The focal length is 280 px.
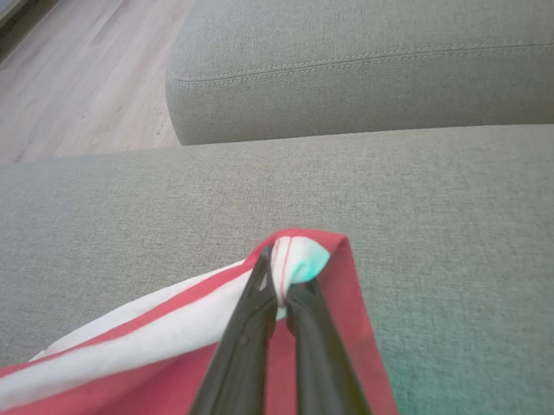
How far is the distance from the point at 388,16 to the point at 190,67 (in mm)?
256

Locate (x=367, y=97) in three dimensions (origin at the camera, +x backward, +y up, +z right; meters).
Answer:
(-0.341, 0.129, 0.106)

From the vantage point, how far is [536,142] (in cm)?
16.5

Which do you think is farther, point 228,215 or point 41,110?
point 41,110

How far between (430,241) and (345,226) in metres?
0.044

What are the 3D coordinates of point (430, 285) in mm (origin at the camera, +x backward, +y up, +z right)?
(-133, -38, 74)

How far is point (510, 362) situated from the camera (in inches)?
4.24

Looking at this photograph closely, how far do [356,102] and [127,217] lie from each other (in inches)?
11.01

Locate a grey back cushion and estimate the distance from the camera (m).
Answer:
(399, 69), 0.318 m

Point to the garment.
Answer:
(139, 351)

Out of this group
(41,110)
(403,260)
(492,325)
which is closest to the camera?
(492,325)

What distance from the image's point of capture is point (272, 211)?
18.4cm

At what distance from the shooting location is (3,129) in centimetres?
134.6

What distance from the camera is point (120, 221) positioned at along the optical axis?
219mm

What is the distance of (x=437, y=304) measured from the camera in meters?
0.127

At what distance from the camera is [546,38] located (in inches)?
10.87

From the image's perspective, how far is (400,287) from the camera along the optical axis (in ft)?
0.446

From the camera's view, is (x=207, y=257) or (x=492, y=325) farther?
(x=207, y=257)

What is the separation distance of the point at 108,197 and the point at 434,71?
34.8cm
